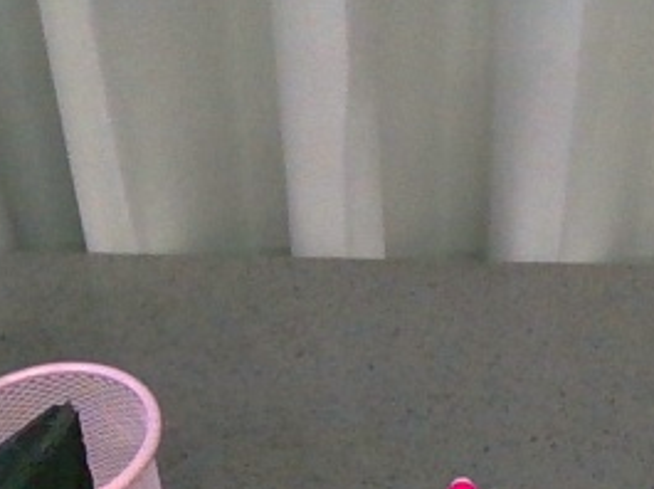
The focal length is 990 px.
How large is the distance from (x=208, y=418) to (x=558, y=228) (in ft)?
0.886

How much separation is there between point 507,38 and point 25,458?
1.816ft

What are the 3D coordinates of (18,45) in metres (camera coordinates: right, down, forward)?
(-0.205, -0.133, 0.666)

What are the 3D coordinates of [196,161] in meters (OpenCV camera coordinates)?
(-0.089, -0.057, 0.685)

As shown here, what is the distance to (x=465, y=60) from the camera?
64.1cm

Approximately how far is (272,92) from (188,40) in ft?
0.218

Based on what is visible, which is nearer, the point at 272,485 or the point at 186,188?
the point at 272,485

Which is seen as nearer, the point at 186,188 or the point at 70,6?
the point at 70,6

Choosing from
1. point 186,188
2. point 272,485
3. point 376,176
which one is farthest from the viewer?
point 186,188

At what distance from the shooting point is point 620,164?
2.130ft

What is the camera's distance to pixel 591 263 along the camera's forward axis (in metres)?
0.651

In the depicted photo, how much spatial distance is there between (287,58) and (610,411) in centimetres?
28.6

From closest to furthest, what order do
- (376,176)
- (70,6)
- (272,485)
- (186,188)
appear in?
1. (272,485)
2. (70,6)
3. (376,176)
4. (186,188)

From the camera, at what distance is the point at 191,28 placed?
635 millimetres

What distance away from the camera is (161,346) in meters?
0.600

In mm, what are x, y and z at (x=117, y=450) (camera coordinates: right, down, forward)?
(-84, 83, 406)

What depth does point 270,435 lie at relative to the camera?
52.6cm

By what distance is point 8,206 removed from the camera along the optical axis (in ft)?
2.382

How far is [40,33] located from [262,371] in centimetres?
27.0

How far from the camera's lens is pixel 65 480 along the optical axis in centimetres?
9.8

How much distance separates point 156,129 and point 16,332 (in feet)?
0.509

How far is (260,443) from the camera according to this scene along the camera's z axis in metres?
0.521

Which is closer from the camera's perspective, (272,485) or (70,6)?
(272,485)
